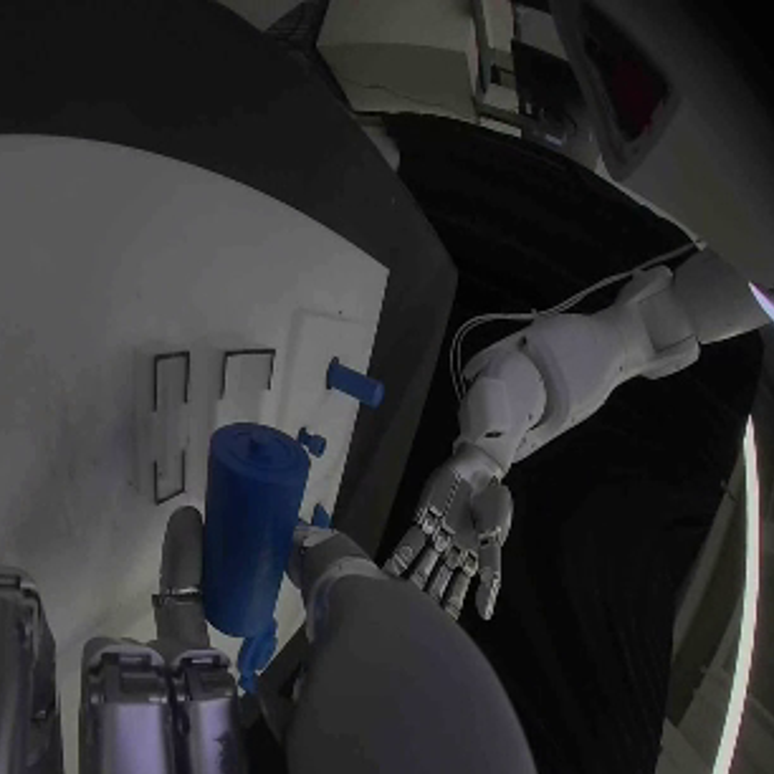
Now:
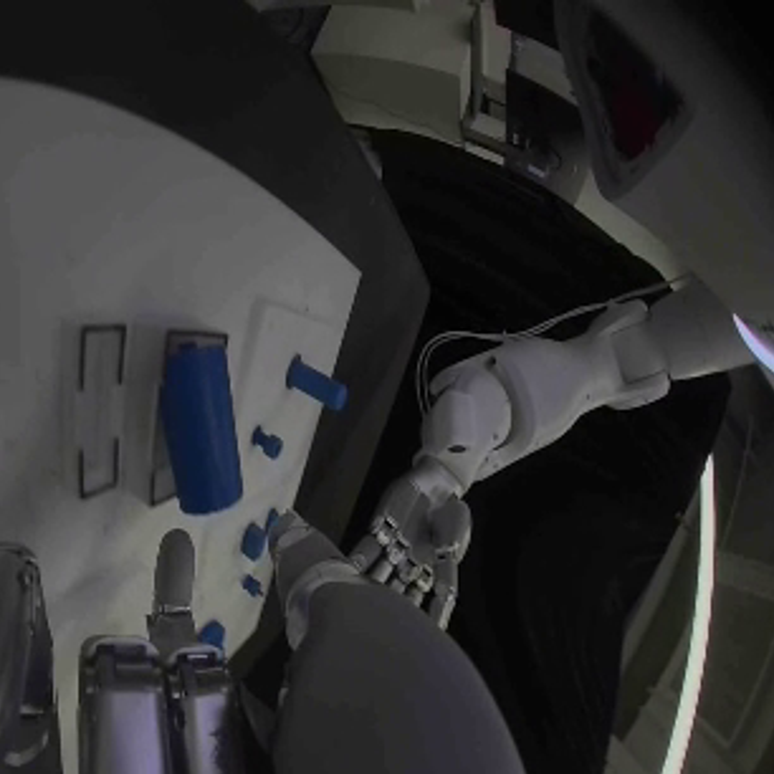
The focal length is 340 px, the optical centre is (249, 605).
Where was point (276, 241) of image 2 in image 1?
[309, 256]
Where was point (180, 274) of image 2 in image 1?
[229, 299]
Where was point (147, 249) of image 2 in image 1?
[200, 281]
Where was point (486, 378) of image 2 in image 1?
[519, 359]
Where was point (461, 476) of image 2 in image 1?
[500, 460]
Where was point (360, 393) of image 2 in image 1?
[395, 387]
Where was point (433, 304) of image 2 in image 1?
[463, 289]
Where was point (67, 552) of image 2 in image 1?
[141, 552]
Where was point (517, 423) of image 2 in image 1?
[552, 401]
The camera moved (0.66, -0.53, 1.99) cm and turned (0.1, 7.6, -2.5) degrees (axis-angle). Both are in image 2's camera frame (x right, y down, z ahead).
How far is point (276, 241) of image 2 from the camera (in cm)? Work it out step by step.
Same point in image 1: (309, 256)
Lens distortion: too large to triangulate
Depth by eye ≈ 15.4 cm
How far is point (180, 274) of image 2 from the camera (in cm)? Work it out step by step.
Same point in image 1: (229, 299)
Lens distortion: too large to triangulate
Depth by eye ≈ 12.2 cm
